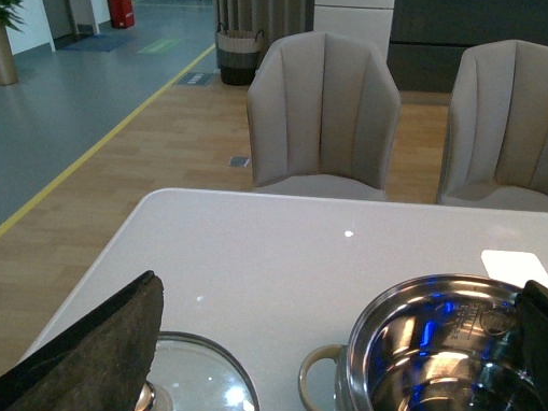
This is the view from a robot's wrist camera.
Q1. What distance is the surface at [307, 62] from the camera at?
A. 1.38 m
B. 3.00 m
C. 6.55 m
A1. A

Q2. What's the distance to the surface at [500, 85] from the camera position?
A. 0.72 m
B. 1.30 m
A2. B

Q3. Find the distance between the surface at [165, 340] and the camera.
A. 0.54 m
B. 0.14 m
C. 0.28 m
A3. A

Q4. distance from camera to the surface at [468, 91]?
A. 1.29 m
B. 0.64 m
A4. A

Q5. Which one is deeper in the image, the surface at [268, 166] or the surface at [464, 323]?
A. the surface at [464, 323]
B. the surface at [268, 166]
A5. B

Q6. distance camera the surface at [304, 182]
A. 2.16 m
B. 1.53 m
A6. B

